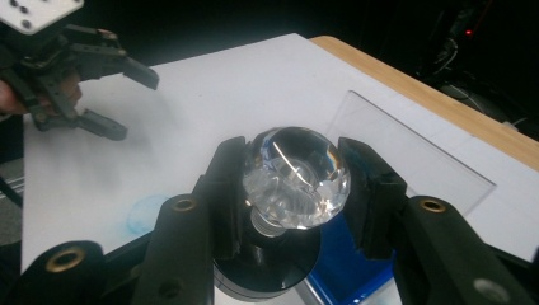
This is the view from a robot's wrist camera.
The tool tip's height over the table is 145 mm.
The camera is 229 mm above the table.
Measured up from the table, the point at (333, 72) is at 0 mm.
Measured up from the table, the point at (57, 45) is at 115 mm.
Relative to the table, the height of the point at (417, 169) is 69 mm.
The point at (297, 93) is 0 mm above the table.
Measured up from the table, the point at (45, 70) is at 102 mm.
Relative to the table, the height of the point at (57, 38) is 119 mm.
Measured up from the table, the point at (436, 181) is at 70 mm.
